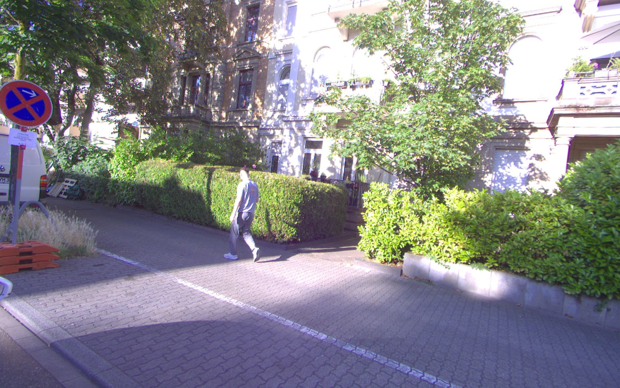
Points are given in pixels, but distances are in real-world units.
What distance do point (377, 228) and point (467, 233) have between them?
5.70 feet

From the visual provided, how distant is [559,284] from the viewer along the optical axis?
16.4 ft

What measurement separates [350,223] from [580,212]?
6847 mm

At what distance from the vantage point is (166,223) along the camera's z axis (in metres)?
9.76

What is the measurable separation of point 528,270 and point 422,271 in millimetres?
1698

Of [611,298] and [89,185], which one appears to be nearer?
[611,298]

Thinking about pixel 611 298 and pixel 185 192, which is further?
pixel 185 192

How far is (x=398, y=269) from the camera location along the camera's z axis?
626 centimetres

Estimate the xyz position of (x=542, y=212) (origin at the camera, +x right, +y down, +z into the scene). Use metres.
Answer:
(3.73, 0.15, 5.15)

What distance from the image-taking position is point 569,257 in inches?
189

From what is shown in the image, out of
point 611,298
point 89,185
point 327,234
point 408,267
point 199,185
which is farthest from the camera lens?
point 89,185

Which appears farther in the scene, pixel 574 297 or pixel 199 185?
pixel 199 185

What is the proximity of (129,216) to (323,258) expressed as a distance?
695 centimetres

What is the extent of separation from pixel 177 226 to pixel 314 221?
415 centimetres

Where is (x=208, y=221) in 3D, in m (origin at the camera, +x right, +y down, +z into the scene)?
(-2.89, 0.50, 8.93)

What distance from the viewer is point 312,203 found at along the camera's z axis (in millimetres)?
8157

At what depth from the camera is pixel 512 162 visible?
466 inches

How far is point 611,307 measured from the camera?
4690 mm

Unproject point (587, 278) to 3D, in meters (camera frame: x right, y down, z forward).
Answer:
(4.03, 1.07, 4.65)

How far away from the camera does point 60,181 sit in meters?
13.9

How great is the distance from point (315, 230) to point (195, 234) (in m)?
3.21

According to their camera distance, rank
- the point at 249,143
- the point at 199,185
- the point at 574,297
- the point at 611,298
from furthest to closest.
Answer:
the point at 249,143
the point at 199,185
the point at 574,297
the point at 611,298

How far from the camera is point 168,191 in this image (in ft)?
31.6
